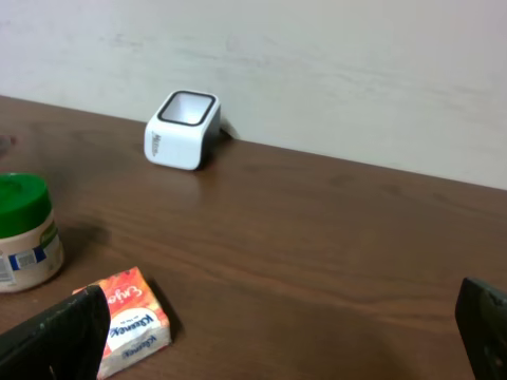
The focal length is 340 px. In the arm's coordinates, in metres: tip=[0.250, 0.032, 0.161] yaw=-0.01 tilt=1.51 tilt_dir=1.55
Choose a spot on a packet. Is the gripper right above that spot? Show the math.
Packet: pixel (138, 336)
Spot straight below the gripper: below the image
Error right in the image ≈ -0.084 m
Error up in the image ≈ 0.093 m
Image right, in the arm's axes = (cos(yaw), sin(yaw)) = (cos(-0.01), sin(-0.01)) = (1.000, -0.010)
Image up, in the arm's axes = (-sin(yaw), cos(yaw)) = (0.010, 1.000)
Move = error right · image right + error up · image up = -0.084 · (1.000, -0.010) + 0.093 · (0.010, 1.000) = (-0.083, 0.094) m
New position = tip + move = (0.250, 0.032) + (-0.083, 0.094) = (0.167, 0.126) m
Length of the move = √((-0.083)² + 0.094²) = 0.125 m
Lined up (within 0.02 m)? 0.125 ≥ 0.02, so no
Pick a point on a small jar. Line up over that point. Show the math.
Small jar: pixel (0, 212)
Spot straight below the gripper: below the image
Error right in the image ≈ -0.197 m
Error up in the image ≈ 0.144 m
Image right, in the arm's axes = (cos(yaw), sin(yaw)) = (cos(-0.01), sin(-0.01)) = (1.000, -0.010)
Image up, in the arm's axes = (-sin(yaw), cos(yaw)) = (0.010, 1.000)
Move = error right · image right + error up · image up = -0.197 · (1.000, -0.010) + 0.144 · (0.010, 1.000) = (-0.196, 0.146) m
New position = tip + move = (0.250, 0.032) + (-0.196, 0.146) = (0.054, 0.178) m
Length of the move = √((-0.196)² + 0.146²) = 0.244 m
Lined up before moving (within 0.02 m)? 0.244 ≥ 0.02, so no
